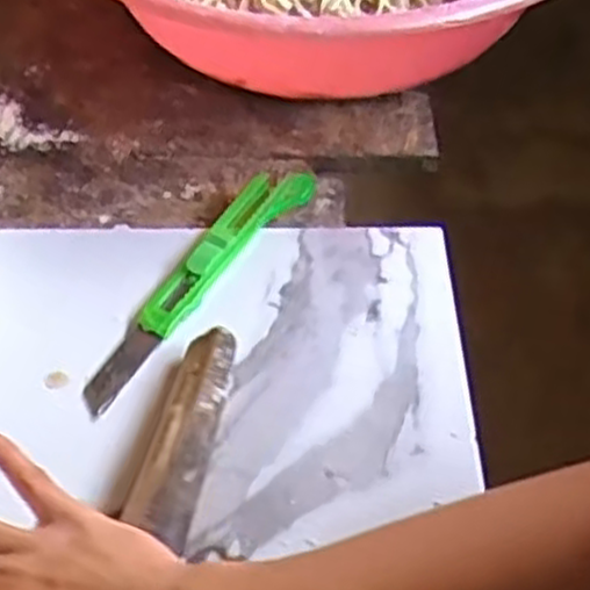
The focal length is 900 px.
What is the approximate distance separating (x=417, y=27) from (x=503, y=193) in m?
1.219

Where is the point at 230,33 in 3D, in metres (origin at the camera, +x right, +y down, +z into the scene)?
(-0.037, -0.150, 0.502)

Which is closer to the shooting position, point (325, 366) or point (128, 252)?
point (325, 366)

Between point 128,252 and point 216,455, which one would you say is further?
point 128,252

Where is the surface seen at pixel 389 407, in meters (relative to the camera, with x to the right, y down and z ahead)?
(0.049, 0.057, 0.476)

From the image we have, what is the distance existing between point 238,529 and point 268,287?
14.1 cm

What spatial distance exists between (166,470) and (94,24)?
0.384m

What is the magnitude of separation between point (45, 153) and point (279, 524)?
301 mm

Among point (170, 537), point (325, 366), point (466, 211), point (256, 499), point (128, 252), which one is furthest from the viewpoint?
point (466, 211)

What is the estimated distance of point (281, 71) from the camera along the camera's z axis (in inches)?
21.87

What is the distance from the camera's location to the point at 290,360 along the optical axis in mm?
490

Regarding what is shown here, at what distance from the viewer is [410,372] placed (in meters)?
0.487

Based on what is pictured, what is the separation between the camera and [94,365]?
1.585ft

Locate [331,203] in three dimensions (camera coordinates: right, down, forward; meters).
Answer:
(0.024, -0.061, 0.592)

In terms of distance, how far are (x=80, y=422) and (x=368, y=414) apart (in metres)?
0.148

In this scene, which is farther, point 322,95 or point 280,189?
point 322,95

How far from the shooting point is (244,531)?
43.5cm

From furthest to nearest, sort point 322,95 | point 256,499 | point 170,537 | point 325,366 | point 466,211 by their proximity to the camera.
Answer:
1. point 466,211
2. point 322,95
3. point 325,366
4. point 256,499
5. point 170,537

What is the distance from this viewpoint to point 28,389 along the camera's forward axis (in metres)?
0.475

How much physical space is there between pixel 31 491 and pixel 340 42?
0.291 meters

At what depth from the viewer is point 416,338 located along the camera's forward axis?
1.640ft

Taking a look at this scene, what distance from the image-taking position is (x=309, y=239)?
1.764ft

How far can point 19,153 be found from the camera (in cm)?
59.0
